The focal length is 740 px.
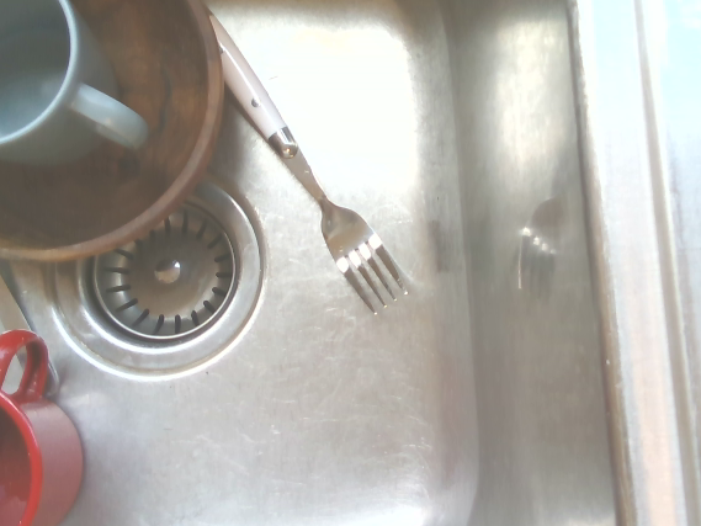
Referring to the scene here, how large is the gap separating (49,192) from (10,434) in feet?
0.408

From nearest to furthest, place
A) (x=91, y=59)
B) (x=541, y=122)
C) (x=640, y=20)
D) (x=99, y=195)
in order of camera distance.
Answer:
(x=640, y=20)
(x=541, y=122)
(x=91, y=59)
(x=99, y=195)

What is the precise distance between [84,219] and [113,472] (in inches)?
5.27

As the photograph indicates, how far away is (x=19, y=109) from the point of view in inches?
15.37

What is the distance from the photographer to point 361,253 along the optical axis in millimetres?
402

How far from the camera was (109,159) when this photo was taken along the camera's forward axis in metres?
0.400

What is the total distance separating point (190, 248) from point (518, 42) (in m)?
0.226

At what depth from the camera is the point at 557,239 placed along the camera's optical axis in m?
0.242

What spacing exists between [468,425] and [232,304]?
0.466 ft

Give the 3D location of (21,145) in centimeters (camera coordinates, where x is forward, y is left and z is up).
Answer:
(32.5, 14.2, 5.1)

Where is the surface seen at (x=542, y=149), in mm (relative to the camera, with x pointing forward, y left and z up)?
(252, -65, 38)

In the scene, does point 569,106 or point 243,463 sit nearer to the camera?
point 569,106

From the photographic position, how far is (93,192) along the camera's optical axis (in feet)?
1.303

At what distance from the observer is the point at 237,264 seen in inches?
16.16

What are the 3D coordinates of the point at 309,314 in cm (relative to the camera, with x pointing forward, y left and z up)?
(40.4, 2.2, -2.8)

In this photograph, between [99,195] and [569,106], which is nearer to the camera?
[569,106]

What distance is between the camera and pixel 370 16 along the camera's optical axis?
40.8 cm

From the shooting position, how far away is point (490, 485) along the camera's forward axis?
37.4 cm

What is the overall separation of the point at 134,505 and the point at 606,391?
0.919 feet

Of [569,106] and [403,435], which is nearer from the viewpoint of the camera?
[569,106]

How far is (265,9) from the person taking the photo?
0.411 m

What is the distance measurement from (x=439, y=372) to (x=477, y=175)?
10.9 centimetres

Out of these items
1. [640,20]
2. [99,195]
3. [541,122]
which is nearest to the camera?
[640,20]
